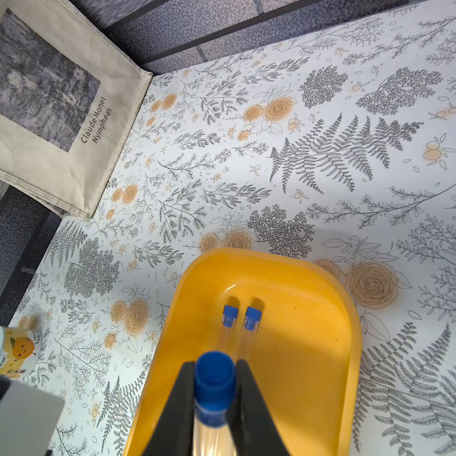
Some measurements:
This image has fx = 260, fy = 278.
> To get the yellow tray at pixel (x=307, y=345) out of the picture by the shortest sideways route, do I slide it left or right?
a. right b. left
a
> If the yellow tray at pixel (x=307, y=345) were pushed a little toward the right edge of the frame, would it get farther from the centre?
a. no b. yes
b
